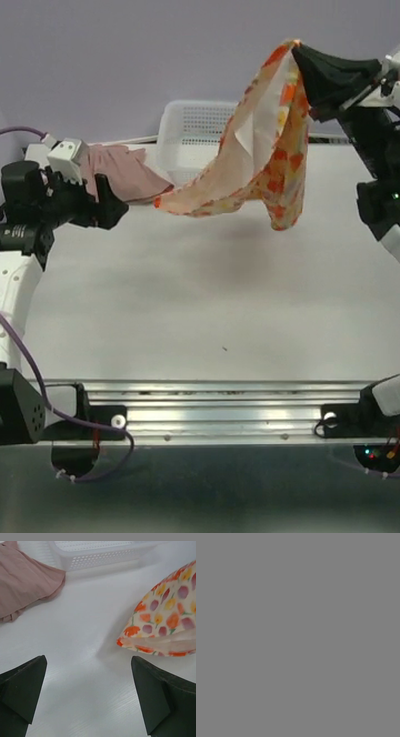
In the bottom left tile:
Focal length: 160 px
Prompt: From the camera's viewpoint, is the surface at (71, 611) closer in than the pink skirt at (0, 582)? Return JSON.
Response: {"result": false}

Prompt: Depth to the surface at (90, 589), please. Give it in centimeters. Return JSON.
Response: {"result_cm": 45.5}

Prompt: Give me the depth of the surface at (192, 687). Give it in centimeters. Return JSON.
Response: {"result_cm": 7.5}

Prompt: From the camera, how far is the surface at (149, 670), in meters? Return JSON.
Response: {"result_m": 0.104}

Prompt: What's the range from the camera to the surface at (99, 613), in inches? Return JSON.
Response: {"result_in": 17.4}

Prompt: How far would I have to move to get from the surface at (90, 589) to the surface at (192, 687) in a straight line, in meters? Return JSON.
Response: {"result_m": 0.419}

